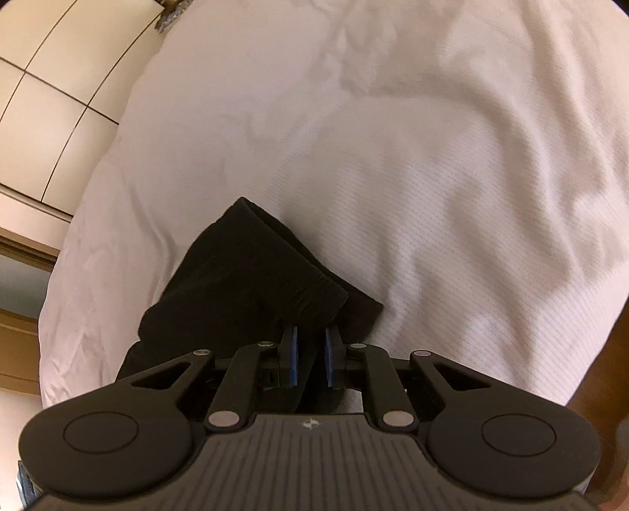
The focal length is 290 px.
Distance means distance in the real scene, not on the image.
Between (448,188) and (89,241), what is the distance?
2.981 ft

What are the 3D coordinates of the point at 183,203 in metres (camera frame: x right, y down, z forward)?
(-0.180, -0.091, 0.366)

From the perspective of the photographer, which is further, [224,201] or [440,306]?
[224,201]

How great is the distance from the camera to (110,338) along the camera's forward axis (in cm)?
45.3

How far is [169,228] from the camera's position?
1.250ft

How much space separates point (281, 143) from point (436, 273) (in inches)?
8.73

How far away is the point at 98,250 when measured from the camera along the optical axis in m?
0.596

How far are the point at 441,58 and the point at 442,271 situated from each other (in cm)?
18.7

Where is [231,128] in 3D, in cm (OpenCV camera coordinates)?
(-10.9, -18.2, 33.7)

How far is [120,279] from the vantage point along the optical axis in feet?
1.522

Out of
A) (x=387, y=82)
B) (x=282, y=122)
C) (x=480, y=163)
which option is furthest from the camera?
(x=282, y=122)

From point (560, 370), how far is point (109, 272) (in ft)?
2.285

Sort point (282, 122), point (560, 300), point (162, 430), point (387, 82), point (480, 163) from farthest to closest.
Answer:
point (282, 122) → point (387, 82) → point (480, 163) → point (560, 300) → point (162, 430)

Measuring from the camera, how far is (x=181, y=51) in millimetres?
427

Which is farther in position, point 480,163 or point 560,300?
point 480,163

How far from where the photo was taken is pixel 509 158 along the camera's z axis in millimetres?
163

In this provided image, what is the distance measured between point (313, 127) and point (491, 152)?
0.188m

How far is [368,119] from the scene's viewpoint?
0.251m

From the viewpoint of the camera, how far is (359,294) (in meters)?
0.198

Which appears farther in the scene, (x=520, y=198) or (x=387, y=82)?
(x=387, y=82)

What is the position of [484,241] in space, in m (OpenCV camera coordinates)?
(0.110, -0.018, 0.169)

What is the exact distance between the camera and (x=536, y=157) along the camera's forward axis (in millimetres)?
150

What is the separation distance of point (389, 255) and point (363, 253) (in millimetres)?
21
